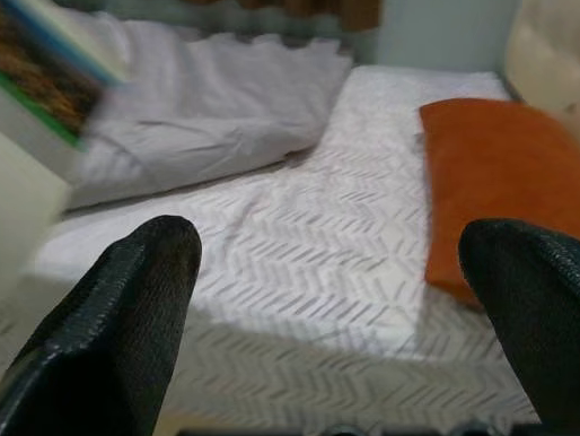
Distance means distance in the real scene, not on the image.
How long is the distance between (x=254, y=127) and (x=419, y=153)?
0.303m

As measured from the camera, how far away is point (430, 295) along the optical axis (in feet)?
1.677

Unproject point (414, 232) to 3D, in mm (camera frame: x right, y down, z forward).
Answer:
(165, 19, 599)

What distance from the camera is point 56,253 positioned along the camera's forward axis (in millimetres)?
548

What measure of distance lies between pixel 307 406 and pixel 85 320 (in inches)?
20.30

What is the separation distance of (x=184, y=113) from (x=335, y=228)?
0.394 m

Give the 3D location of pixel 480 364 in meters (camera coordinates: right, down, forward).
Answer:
(0.197, 0.151, 0.469)

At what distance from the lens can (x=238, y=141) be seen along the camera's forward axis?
2.214 feet

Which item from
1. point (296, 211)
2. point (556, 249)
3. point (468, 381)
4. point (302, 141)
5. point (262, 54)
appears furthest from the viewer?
point (262, 54)

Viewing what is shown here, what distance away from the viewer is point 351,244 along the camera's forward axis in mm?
575

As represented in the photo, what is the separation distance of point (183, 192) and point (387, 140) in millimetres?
397

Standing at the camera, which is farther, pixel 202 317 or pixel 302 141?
pixel 302 141

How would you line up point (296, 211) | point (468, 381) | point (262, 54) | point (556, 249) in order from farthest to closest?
point (262, 54)
point (296, 211)
point (468, 381)
point (556, 249)

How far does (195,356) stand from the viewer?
0.535 metres

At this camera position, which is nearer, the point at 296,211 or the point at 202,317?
the point at 202,317

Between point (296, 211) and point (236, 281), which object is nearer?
point (236, 281)

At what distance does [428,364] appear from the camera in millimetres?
472

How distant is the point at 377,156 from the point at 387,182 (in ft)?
0.298

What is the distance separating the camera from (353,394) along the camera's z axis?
510 millimetres

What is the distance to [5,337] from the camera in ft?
1.944

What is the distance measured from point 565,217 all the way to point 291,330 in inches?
12.30

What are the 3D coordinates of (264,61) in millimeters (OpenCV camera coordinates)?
(-60, -374, 1083)

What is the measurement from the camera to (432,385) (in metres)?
0.484
